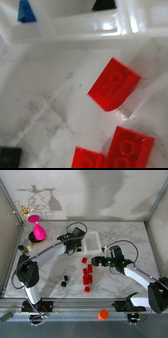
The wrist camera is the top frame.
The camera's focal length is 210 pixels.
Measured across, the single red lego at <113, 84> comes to 4 centimeters.
